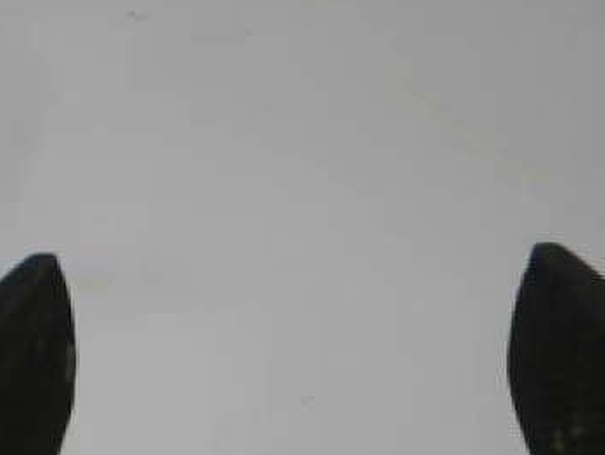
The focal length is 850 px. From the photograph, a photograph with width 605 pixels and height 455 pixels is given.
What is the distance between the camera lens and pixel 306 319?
35.0cm

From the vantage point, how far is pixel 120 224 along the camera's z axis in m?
0.376

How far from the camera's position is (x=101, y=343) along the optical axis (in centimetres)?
34.7

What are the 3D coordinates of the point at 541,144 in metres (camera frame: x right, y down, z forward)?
(0.112, -0.039, 0.394)

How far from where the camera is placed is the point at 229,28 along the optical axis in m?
0.439

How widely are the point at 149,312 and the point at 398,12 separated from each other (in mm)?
207

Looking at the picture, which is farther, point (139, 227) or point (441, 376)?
point (139, 227)

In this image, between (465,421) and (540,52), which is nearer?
(465,421)

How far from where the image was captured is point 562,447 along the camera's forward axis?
109 millimetres

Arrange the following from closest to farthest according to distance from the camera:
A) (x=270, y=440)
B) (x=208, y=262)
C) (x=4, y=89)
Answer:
1. (x=270, y=440)
2. (x=208, y=262)
3. (x=4, y=89)

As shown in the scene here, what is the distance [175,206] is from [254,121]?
0.193 ft

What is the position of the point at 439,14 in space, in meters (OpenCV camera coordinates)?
(0.073, -0.113, 0.441)

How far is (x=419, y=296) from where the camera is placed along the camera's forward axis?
35.5 centimetres

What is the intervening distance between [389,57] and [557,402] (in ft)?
1.095

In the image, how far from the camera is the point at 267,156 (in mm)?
394

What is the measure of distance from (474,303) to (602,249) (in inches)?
2.45

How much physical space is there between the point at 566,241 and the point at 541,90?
0.085 meters

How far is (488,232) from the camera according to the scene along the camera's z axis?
14.56 inches

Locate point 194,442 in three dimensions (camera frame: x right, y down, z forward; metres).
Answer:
(-0.040, 0.079, 0.326)

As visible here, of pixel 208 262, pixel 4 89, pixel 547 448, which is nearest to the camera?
pixel 547 448

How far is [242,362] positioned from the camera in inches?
13.43

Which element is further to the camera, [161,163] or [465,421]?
[161,163]

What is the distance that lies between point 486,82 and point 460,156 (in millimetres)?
49
